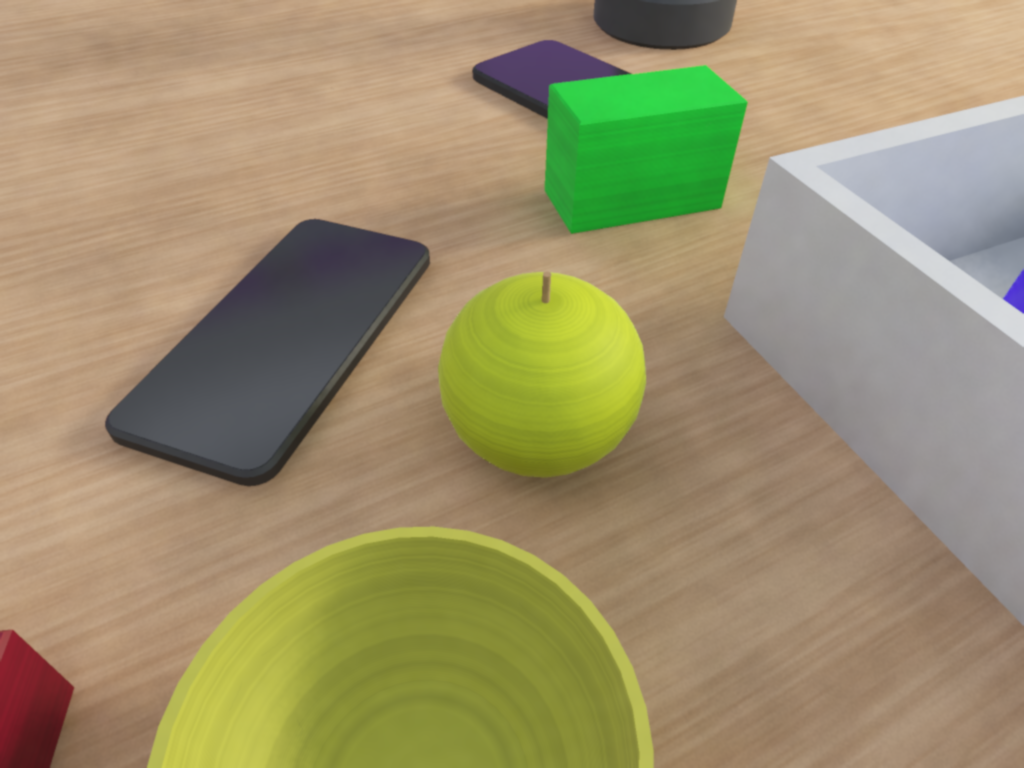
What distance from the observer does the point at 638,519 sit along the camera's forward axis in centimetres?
24.4

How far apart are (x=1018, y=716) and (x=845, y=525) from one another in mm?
67

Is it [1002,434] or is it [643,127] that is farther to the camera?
[643,127]

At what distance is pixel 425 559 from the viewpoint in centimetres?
19.4

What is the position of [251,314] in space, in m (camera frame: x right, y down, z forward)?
(-0.107, -0.029, 0.301)

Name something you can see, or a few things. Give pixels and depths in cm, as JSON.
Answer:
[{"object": "phone", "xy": [270, 353], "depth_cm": 28.5}]

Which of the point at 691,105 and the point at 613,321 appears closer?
the point at 613,321

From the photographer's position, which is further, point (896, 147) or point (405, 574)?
point (896, 147)

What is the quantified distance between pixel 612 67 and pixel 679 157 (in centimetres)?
16.2

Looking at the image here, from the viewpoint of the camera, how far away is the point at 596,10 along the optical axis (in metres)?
0.53

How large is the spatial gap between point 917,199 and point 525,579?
23.1cm

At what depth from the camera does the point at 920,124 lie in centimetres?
28.0

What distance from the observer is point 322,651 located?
7.61 inches

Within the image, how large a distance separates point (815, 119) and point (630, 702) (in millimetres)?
396

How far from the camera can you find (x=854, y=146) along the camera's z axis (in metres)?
0.27

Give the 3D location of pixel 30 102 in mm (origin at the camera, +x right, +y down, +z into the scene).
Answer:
(-294, -172, 447)

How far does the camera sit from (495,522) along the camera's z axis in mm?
242

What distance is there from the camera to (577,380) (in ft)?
0.70
